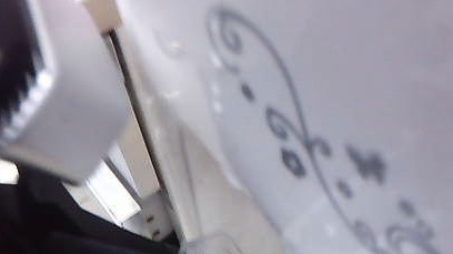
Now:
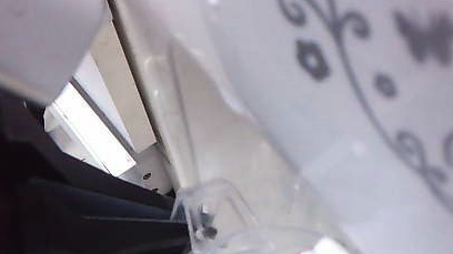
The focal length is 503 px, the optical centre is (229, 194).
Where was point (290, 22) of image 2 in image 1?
[276, 136]
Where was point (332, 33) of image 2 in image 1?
[306, 149]
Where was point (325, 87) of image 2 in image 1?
[303, 182]
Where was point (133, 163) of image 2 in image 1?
[138, 208]
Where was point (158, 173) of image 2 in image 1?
[160, 217]
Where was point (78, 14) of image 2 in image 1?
[111, 116]
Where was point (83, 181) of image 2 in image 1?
[99, 234]
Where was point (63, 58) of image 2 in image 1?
[98, 148]
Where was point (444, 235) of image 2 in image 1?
out of view
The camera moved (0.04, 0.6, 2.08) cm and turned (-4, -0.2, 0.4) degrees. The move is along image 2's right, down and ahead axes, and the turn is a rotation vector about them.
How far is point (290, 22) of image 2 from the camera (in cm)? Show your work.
In image 1: (276, 136)
Lens distortion: small
Corrected for the turn = (276, 136) rotated by (4, 0.2, -0.4) degrees = (278, 100)
Parallax in y = 100 - 22 = 78 px
Pixels from centre = 100 - 194 = -94 px
Depth = (focal length · move down - pixels from centre · move ahead) / parallax = (503 · 0.6 - (-94) · 2.08) / 78 = (301.8 - (-195.52)) / 78 = 497.32 / 78 = 6.4 cm
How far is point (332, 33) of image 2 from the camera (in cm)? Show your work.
In image 1: (306, 149)
Lens distortion: small
Corrected for the turn = (306, 149) rotated by (4, 0.2, -0.4) degrees = (308, 113)
Parallax in y = 113 - 33 = 80 px
Pixels from centre = 113 - 194 = -81 px
Depth = (focal length · move down - pixels from centre · move ahead) / parallax = (503 · 0.6 - (-81) · 2.08) / 80 = (301.8 - (-168.48)) / 80 = 470.28 / 80 = 5.9 cm
